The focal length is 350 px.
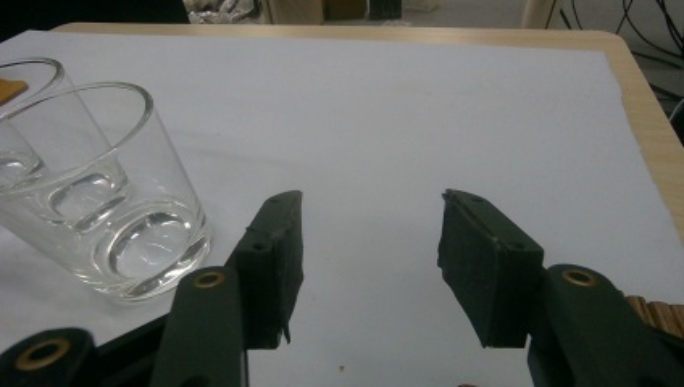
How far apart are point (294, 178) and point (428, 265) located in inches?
4.02

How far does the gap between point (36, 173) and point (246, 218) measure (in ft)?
0.328

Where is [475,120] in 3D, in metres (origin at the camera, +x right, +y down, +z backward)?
(0.096, -0.054, -0.253)

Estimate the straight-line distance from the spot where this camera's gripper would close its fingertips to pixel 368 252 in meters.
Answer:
0.076

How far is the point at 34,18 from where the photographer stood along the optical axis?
1077 mm

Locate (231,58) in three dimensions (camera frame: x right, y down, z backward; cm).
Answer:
(-11.5, -14.1, -36.3)

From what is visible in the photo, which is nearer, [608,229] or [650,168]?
[608,229]

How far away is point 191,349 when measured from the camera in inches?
2.00

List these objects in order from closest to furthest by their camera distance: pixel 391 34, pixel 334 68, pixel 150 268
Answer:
pixel 150 268, pixel 334 68, pixel 391 34

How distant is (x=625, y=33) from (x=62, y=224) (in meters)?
2.305

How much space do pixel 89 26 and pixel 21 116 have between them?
0.548 metres

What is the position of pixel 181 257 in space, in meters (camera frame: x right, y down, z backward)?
(-0.079, 0.031, -0.173)

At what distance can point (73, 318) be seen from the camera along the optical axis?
0.173 m

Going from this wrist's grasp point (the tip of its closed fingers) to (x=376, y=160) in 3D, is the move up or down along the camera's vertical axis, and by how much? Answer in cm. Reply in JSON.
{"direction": "up", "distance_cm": 2.9}

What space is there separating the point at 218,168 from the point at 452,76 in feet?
0.671

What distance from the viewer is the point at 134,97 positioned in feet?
0.507

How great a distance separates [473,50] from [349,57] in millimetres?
116

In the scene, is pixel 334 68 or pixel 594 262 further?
pixel 334 68

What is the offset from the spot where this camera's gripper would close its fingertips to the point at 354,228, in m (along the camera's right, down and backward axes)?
(-0.002, 0.012, -0.084)

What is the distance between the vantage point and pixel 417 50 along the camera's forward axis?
1.099ft

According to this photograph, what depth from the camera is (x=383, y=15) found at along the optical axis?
7.095 ft

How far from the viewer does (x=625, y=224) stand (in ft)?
0.592

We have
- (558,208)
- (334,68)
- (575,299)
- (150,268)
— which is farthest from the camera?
(334,68)

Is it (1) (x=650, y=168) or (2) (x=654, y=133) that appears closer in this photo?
(1) (x=650, y=168)

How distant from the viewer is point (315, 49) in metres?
0.359

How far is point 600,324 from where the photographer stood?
0.055m

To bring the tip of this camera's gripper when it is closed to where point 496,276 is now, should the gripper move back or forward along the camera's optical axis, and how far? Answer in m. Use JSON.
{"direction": "back", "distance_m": 0.041}
